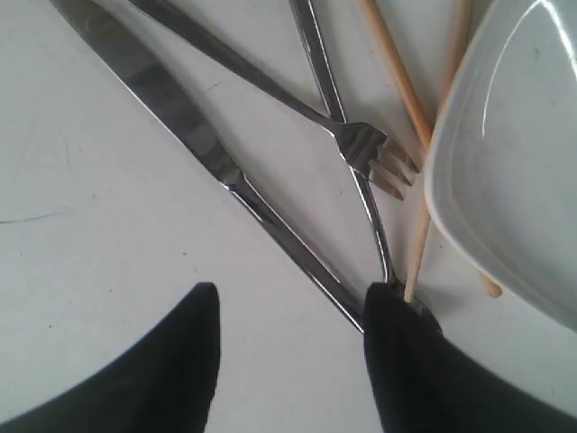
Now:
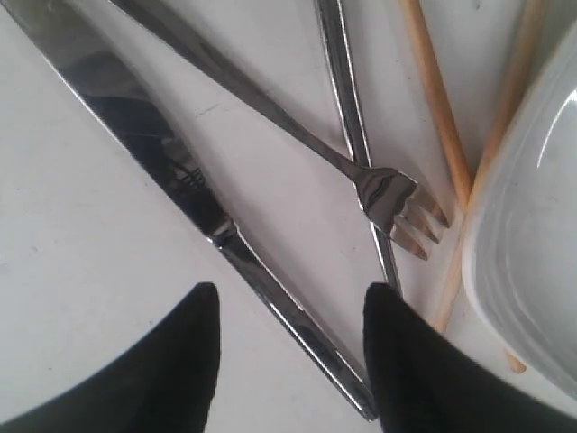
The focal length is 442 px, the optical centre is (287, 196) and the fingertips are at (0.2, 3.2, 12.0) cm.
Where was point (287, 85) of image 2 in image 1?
[274, 62]
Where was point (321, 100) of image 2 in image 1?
[302, 73]
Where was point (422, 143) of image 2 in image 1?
[387, 103]
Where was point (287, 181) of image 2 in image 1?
[281, 138]
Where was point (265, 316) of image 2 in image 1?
[273, 248]
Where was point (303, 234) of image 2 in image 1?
[298, 181]
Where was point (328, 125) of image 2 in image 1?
[310, 92]
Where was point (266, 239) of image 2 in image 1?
[269, 185]
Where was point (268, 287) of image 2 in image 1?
[274, 225]
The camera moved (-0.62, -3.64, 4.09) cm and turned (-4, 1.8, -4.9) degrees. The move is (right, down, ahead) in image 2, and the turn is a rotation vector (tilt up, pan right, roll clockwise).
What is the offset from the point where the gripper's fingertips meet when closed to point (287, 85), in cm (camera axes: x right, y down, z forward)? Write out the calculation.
Same point in image 1: (274, 62)
Lens distortion: small
Corrected for the turn = (274, 62) rotated by (4, -1.8, 4.9) degrees = (273, 26)
Parallax in y = 26 - 85 = -59 px
Pixels from centre = 26 - 196 = -170 px
Depth = (focal length · move down - pixels from centre · move ahead) / parallax = (442 · (-3.64) - (-170) · 4.09) / (-59) = (-1608.88 - (-695.3)) / (-59) = -913.58 / (-59) = 15.5 cm
Right of the camera = (x - centre x) · depth / focal length = (287 - 287) · 15.5 / 442 = 0.0 cm
Down from the camera = (y - centre y) · depth / focal length = (85 - 196) · 15.5 / 442 = -3.9 cm
From the fingertips = (right, down, depth) - fingertips = (0.0, -3.9, 15.5) - (0.2, 3.2, 12.0) = (-0.2, -7.1, 3.5) cm
Between the fingers? no
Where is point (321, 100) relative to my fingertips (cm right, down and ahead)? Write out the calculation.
Same point in image 1: (302, 73)
Lens distortion: small
Corrected for the turn = (302, 73) rotated by (4, -1.8, 4.9) degrees = (300, 40)
Parallax in y = 40 - 100 = -60 px
Pixels from centre = 40 - 196 = -156 px
Depth = (focal length · move down - pixels from centre · move ahead) / parallax = (442 · (-3.64) - (-156) · 4.09) / (-60) = (-1608.88 - (-638.04)) / (-60) = -970.84 / (-60) = 16.2 cm
Right of the camera = (x - centre x) · depth / focal length = (321 - 287) · 16.2 / 442 = 1.2 cm
Down from the camera = (y - centre y) · depth / focal length = (100 - 196) · 16.2 / 442 = -3.5 cm
From the fingertips = (right, down, depth) - fingertips = (1.2, -3.5, 16.2) - (0.2, 3.2, 12.0) = (1.0, -6.7, 4.2) cm
Between the fingers? no
